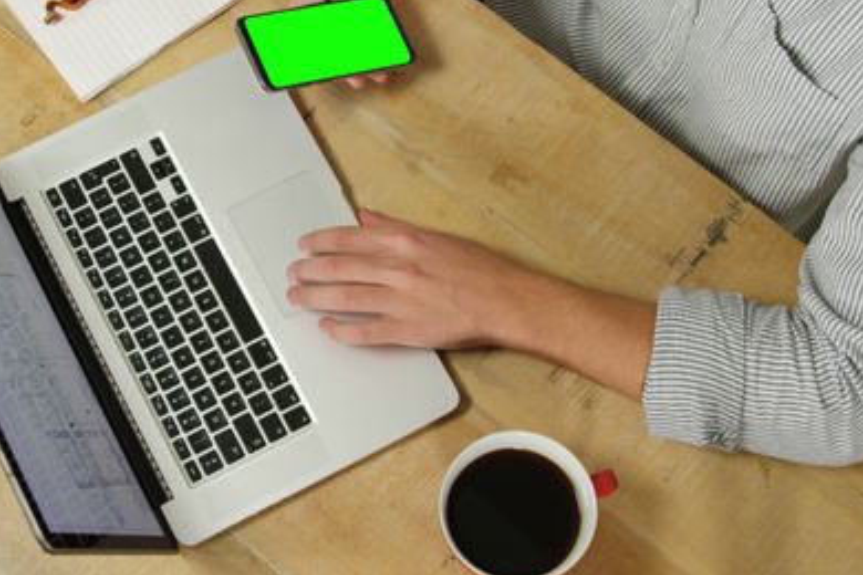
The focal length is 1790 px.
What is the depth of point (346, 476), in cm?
128.1
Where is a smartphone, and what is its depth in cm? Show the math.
Pixel: (324, 40)
Endpoints: (246, 49), (403, 34)
Span in the image = √((403 − 246)² + (49 − 34)²) = 158 px
True span ≈ 11.9 cm
Depth = focal length × true span / span in the image = 1790 × 11.9 / 158 = 134.8 cm
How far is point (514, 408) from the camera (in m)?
1.30
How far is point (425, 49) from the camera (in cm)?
137.8
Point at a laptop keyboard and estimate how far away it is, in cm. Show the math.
Pixel: (175, 310)
Endpoints: (100, 164), (251, 452)
Span in the image = √((251 − 100)² + (452 − 164)²) = 325 px
True span ≈ 23.8 cm
Depth = focal length × true span / span in the image = 1790 × 23.8 / 325 = 131.1 cm
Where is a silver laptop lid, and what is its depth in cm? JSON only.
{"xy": [12, 341], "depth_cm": 123.9}
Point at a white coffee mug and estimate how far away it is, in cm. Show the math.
Pixel: (565, 465)
Endpoints: (445, 478), (596, 509)
Span in the image = √((596 − 445)² + (509 − 478)²) = 154 px
True span ≈ 10.4 cm
Depth = focal length × true span / span in the image = 1790 × 10.4 / 154 = 120.9 cm
